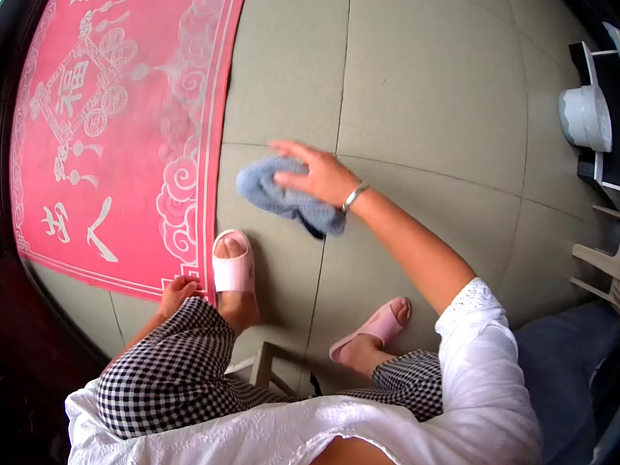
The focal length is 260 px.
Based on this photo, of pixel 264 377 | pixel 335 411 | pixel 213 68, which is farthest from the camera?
pixel 264 377

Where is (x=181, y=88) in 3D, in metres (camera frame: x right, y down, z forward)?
(-0.284, -0.321, 0.448)

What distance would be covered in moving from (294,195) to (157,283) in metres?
0.466

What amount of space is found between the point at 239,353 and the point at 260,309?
32.0 centimetres

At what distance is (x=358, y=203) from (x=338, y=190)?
33 mm

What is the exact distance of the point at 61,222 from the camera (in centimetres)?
49.8

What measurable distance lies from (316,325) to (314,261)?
0.183m

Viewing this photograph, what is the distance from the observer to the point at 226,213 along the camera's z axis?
0.537 meters

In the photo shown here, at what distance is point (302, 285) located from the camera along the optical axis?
0.596 metres

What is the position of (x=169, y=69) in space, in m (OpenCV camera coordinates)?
(-0.319, -0.377, 0.430)

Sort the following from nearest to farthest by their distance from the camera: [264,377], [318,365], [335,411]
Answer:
1. [335,411]
2. [264,377]
3. [318,365]

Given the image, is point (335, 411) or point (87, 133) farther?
point (87, 133)

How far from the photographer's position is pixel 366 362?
1.744ft

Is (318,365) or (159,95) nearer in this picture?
(159,95)

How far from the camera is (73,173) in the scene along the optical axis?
46.5 cm

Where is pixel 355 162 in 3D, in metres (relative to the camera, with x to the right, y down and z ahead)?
(0.099, -0.149, 0.524)

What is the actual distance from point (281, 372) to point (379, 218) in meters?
0.550

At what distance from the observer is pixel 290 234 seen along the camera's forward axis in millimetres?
562

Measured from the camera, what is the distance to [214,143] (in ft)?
1.611

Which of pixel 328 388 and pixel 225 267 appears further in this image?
pixel 328 388

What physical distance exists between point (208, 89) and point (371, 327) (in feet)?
2.207

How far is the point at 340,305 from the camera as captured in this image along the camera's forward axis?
620 millimetres

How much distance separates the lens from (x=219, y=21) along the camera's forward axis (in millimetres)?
404
